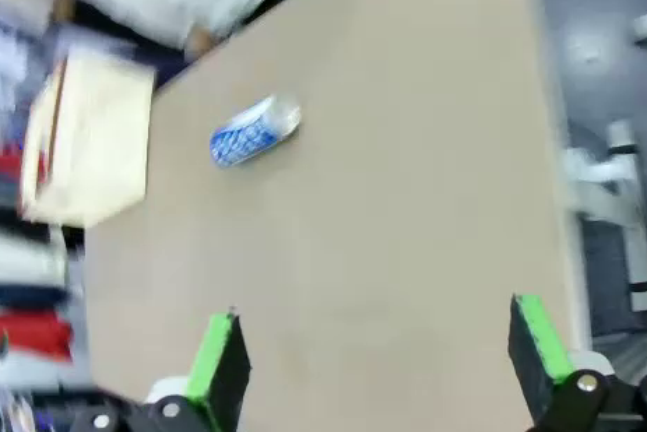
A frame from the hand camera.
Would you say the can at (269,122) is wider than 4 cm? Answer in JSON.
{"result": true}
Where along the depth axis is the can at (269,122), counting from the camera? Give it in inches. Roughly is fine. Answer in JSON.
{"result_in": 23}
